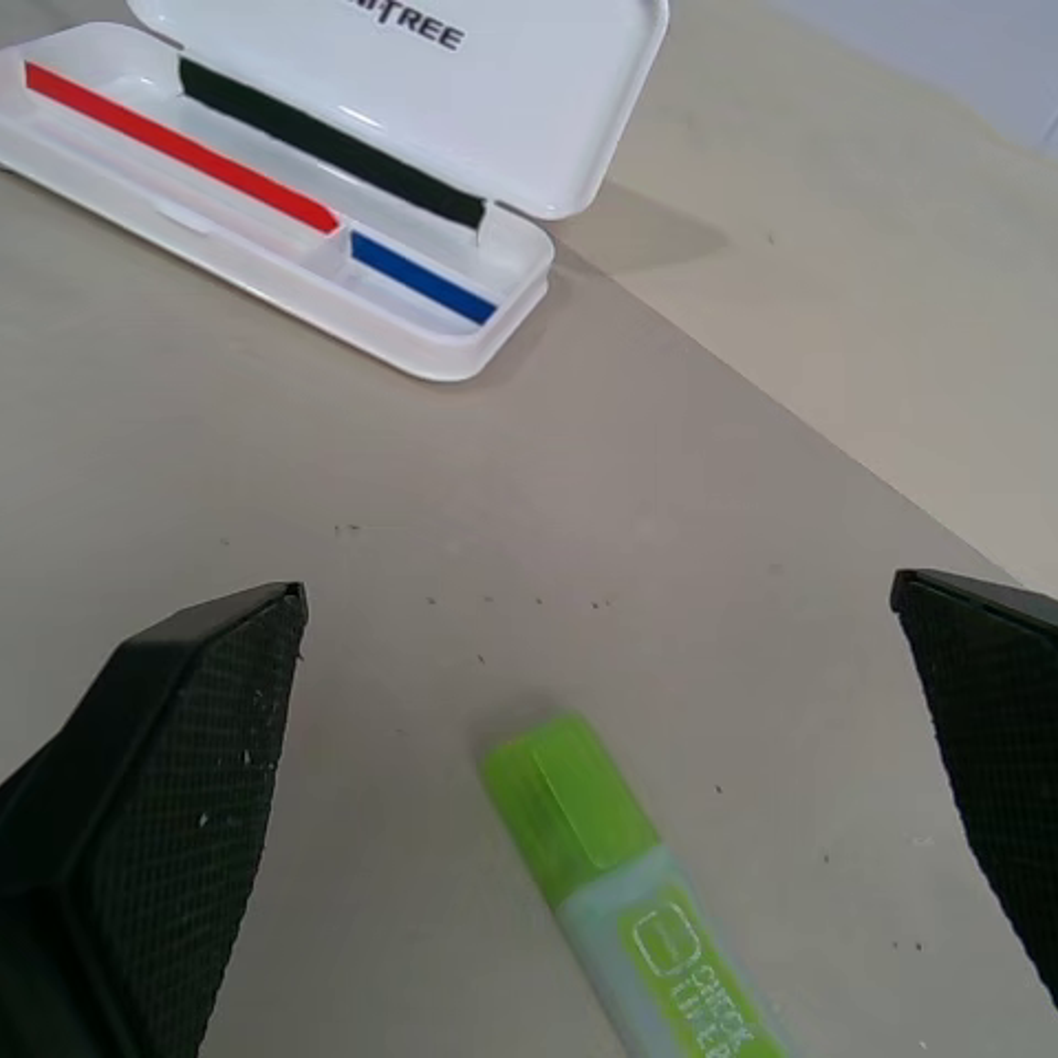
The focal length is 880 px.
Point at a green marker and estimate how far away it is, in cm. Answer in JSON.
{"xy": [675, 997], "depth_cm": 16.9}
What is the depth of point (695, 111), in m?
0.42
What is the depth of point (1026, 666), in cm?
7.6
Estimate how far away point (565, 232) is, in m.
0.32
